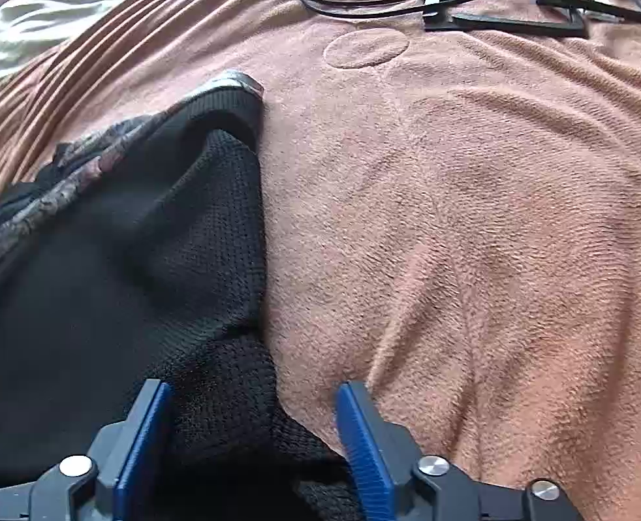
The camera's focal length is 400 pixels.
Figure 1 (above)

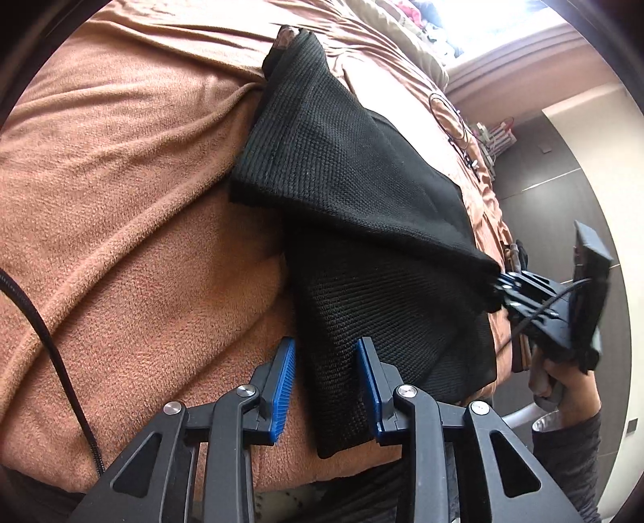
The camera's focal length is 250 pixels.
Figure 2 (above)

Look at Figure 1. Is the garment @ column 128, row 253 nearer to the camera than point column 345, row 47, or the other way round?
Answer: The garment @ column 128, row 253
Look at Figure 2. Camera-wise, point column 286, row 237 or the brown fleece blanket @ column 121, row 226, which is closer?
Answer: The brown fleece blanket @ column 121, row 226
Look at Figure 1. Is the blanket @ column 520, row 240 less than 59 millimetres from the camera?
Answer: Nope
